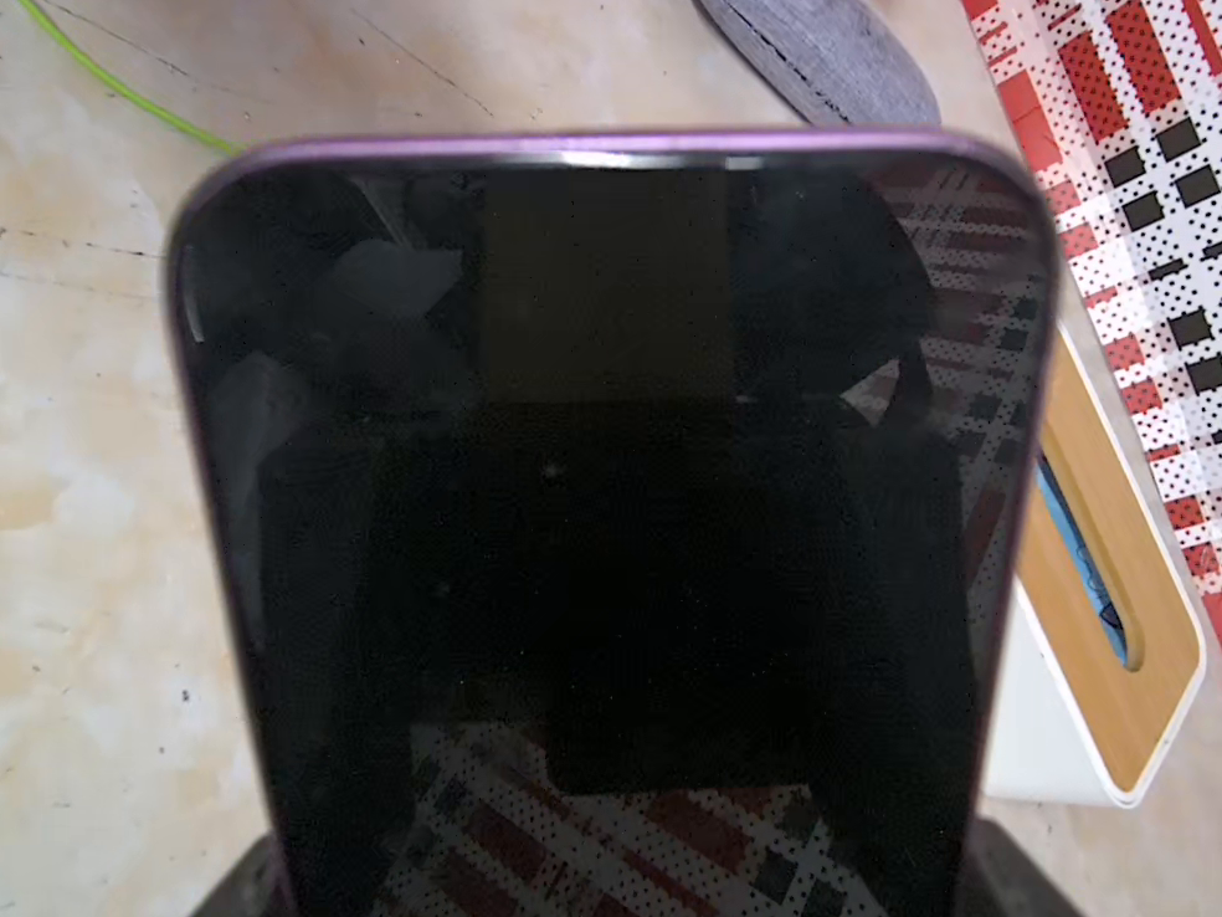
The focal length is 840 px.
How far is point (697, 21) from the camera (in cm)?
39.9
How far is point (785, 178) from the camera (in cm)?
6.9
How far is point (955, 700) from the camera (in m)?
0.082
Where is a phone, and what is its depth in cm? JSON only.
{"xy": [605, 496], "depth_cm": 7.6}
